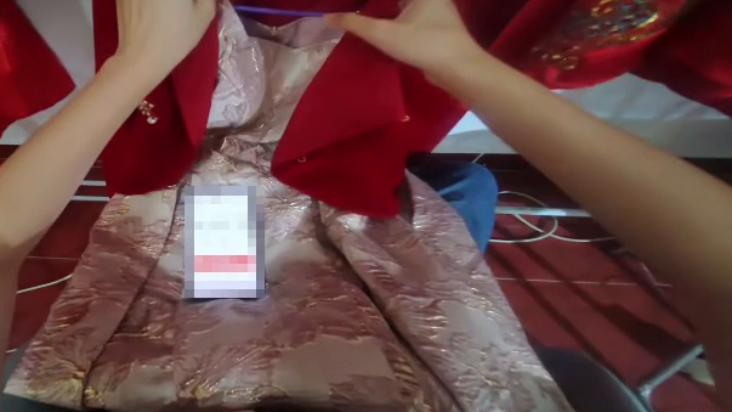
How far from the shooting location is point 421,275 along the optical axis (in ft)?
1.435

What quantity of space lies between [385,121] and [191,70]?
19.2 centimetres

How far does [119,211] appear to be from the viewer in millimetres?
404

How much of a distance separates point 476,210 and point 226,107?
388 mm

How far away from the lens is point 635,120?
127.0 centimetres

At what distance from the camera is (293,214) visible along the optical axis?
462 millimetres

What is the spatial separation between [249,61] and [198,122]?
9.1 centimetres

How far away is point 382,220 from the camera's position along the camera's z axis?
501mm

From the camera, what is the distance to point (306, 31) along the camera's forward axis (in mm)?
390

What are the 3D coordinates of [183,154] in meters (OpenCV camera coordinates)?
(-0.181, -0.069, 0.374)

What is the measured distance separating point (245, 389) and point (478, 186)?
1.569 feet

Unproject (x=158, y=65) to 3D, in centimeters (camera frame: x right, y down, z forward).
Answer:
(-14.0, -13.2, 24.5)

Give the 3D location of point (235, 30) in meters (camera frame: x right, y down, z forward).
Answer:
(-0.108, -0.205, 0.324)

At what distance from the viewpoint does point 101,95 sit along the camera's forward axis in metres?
0.223

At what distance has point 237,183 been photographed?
0.451m

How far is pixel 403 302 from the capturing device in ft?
1.317

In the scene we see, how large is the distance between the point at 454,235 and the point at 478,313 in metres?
0.121
